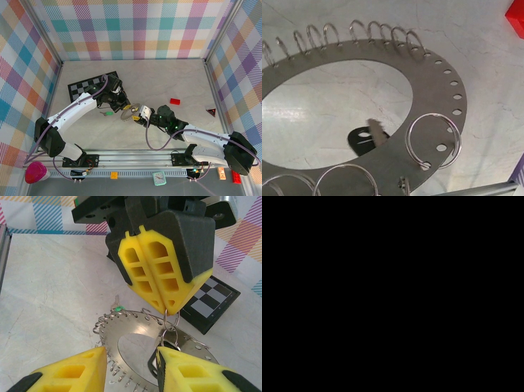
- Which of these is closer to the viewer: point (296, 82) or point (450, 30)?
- The closer one is point (296, 82).
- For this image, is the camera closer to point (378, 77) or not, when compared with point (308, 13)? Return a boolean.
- False
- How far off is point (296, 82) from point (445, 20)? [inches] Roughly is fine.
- Straight line: 7 inches.
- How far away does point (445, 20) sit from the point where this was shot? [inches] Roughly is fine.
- That's 12 inches.
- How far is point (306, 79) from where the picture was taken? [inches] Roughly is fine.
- It's about 10 inches away.
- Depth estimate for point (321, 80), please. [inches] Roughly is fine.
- About 10 inches.
